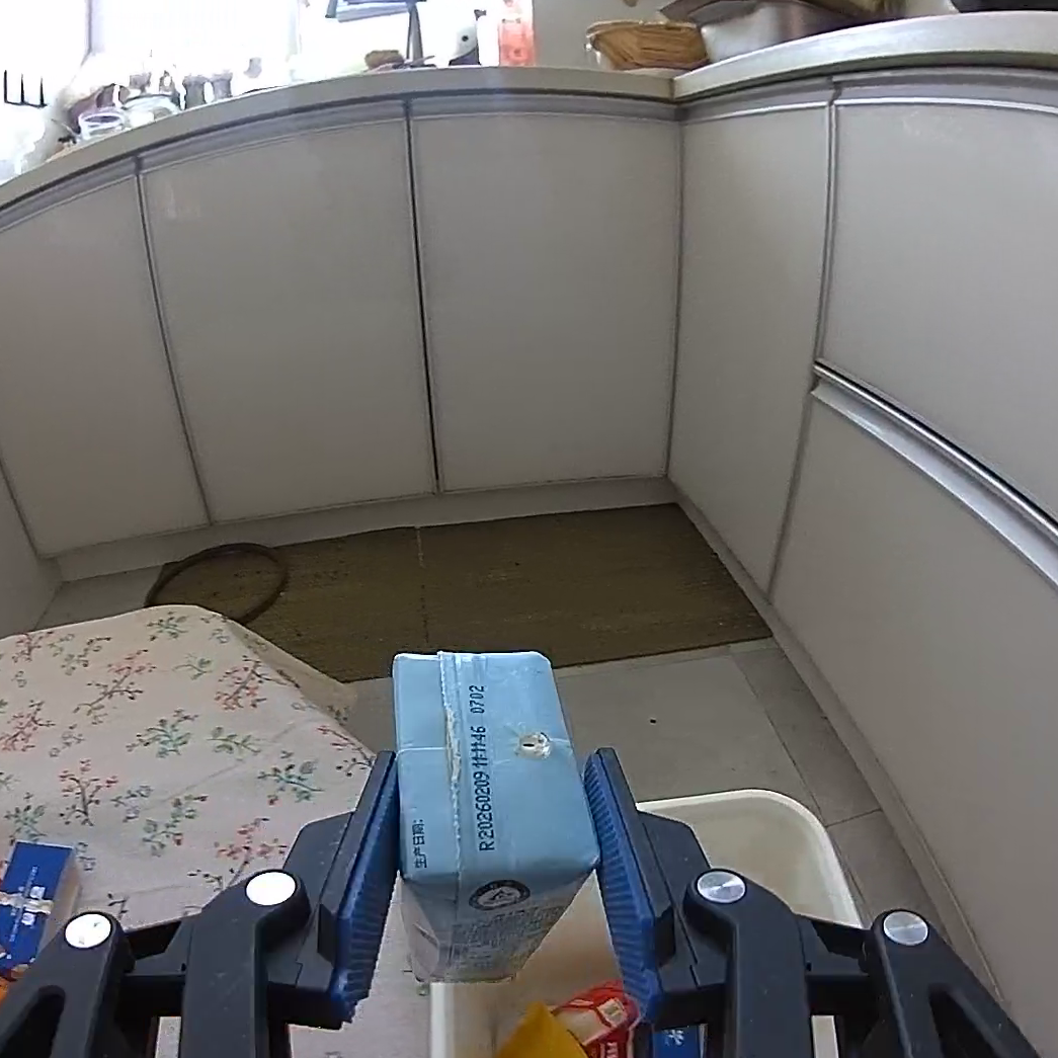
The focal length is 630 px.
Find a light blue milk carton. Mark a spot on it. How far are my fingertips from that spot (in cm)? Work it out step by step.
Where the fingertips would meet: pixel (501, 790), depth: about 12.9 cm
Light blue milk carton: pixel (500, 850), depth: about 9.6 cm
Forward = object depth - fingertip depth = 9.6 - 12.9 = -3.3 cm
Right of the fingertips: about 0.0 cm
Down from the fingertips: about 0.1 cm
Straight-line distance = sqrt(forward^2 + right^2 + down^2) = sqrt((-3.3)^2 + 0.0^2 + 0.1^2) = 3.3 cm
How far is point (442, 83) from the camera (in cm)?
62.0
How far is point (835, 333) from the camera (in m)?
0.517
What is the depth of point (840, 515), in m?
0.577
